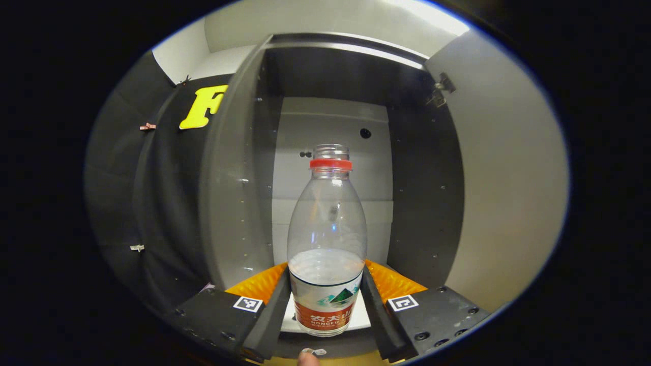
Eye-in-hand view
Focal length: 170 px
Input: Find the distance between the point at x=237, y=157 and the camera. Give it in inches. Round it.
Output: about 8 inches
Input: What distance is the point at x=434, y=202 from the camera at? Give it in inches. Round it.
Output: about 11 inches
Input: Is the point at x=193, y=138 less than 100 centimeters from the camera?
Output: yes
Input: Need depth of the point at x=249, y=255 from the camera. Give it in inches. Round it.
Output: about 9 inches
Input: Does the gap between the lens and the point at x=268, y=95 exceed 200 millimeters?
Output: yes
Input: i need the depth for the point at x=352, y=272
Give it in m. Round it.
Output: about 0.10 meters
